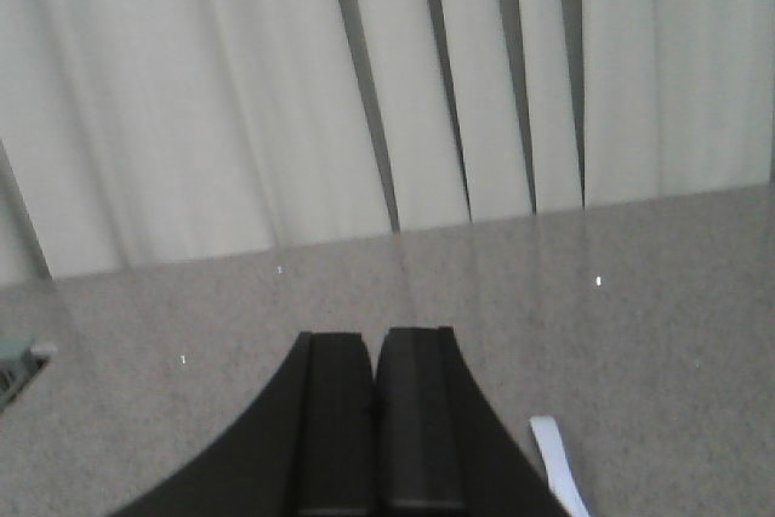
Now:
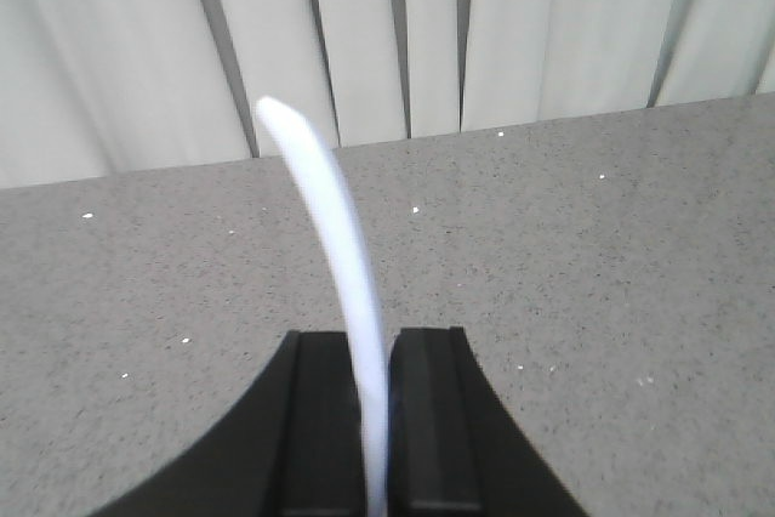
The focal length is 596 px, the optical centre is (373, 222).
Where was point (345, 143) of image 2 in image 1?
[476, 221]
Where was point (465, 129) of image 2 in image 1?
[588, 206]
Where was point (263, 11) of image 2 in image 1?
[410, 103]
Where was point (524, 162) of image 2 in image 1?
[650, 227]
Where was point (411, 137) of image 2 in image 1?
[538, 215]
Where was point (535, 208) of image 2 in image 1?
[665, 258]
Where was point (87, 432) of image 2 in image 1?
hidden
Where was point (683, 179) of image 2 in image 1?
out of view
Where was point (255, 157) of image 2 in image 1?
[396, 232]
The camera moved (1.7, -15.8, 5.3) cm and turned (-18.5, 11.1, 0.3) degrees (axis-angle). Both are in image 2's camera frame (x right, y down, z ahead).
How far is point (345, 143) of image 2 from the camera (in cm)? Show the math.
Match in image 1: (476, 221)
Lens distortion: small
With the camera's turn undone = (476, 221) rotated by (18.5, -11.1, -0.3) degrees = (360, 22)
Shift in y = 22 − 143 = -121 px
Pixels from centre = 22 − 222 = -200 px
Depth = (focal length × move down − pixels from centre × move ahead) / shift = (596 × (-15.8) − (-200) × 5.3) / (-121) = (-9416.8 − (-1060)) / (-121) = -8356.8 / (-121) = 69.1 cm
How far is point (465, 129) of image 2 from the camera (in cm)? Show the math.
Match in image 1: (588, 206)
Lens distortion: small
With the camera's turn undone = (588, 206) rotated by (18.5, -11.1, -0.3) degrees = (472, 9)
Shift in y = 9 − 129 = -120 px
Pixels from centre = 9 − 222 = -213 px
Depth = (focal length × move down − pixels from centre × move ahead) / shift = (596 × (-15.8) − (-213) × 5.3) / (-120) = (-9416.8 − (-1128.9)) / (-120) = -8287.9 / (-120) = 69.1 cm
